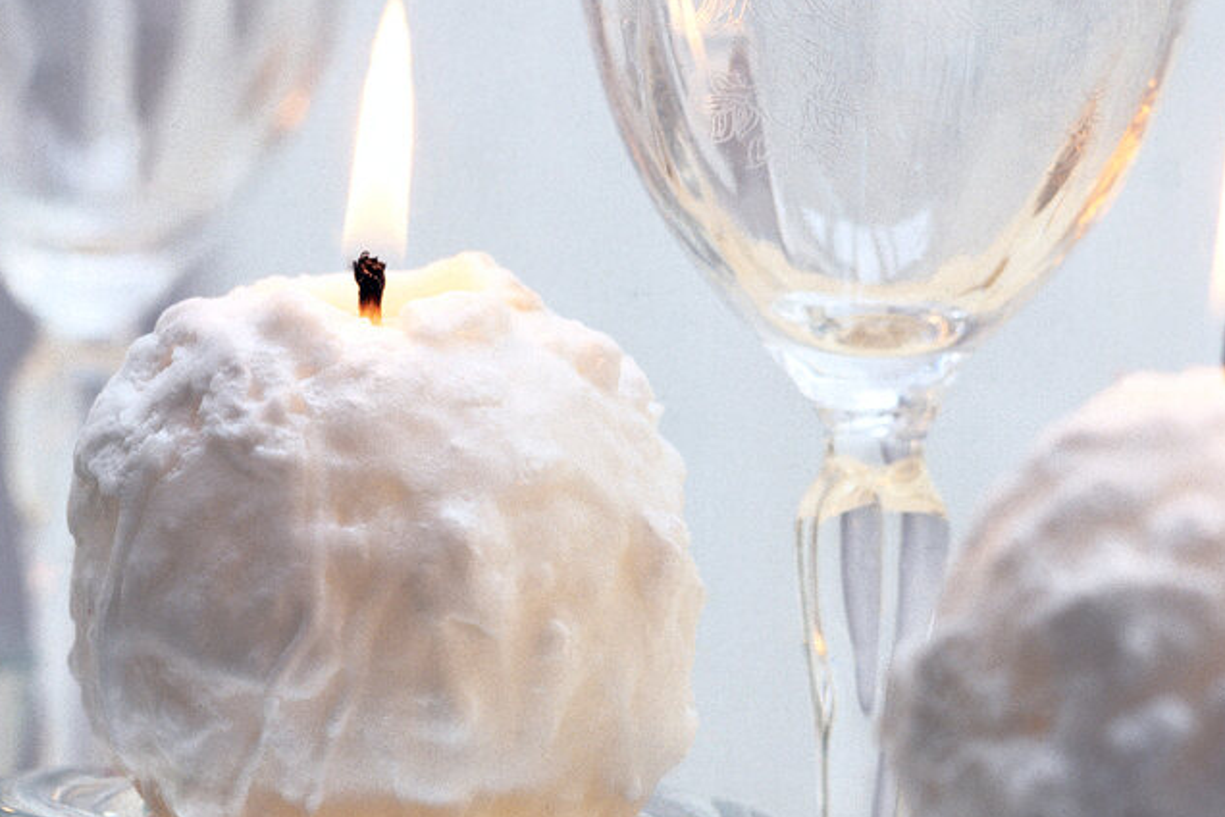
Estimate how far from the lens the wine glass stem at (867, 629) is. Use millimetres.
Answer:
620 millimetres
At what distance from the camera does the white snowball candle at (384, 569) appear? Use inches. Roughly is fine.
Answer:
21 inches
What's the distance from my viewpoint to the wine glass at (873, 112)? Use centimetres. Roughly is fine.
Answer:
59 centimetres
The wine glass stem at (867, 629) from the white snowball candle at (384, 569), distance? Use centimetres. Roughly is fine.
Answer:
10 centimetres
